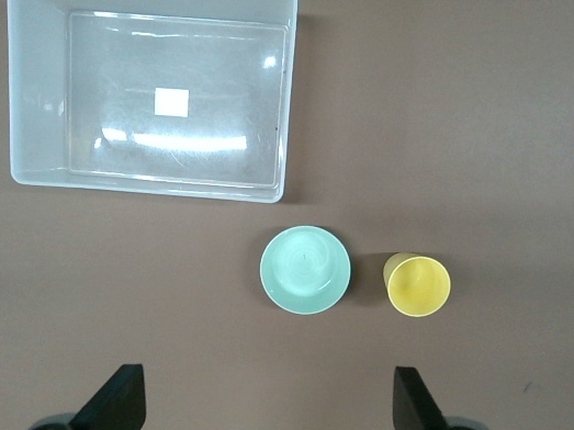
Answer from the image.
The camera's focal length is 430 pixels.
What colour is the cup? Yellow
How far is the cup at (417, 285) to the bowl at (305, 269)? 156 mm.
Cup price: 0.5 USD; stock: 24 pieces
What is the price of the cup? 0.5 USD
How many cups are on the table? One
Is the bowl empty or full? Empty
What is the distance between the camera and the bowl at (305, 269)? 603 mm.
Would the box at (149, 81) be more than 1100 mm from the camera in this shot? No.
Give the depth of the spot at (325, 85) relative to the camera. 577 mm.
